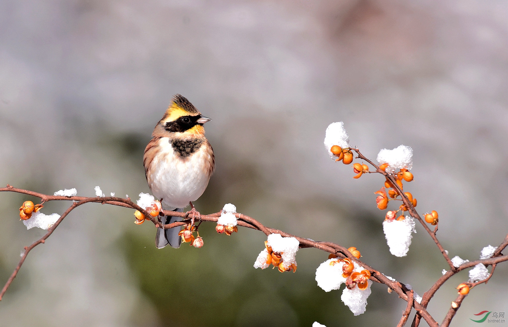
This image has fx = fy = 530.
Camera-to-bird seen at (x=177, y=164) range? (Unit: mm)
About 485 mm

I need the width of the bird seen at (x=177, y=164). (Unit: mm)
About 67 mm

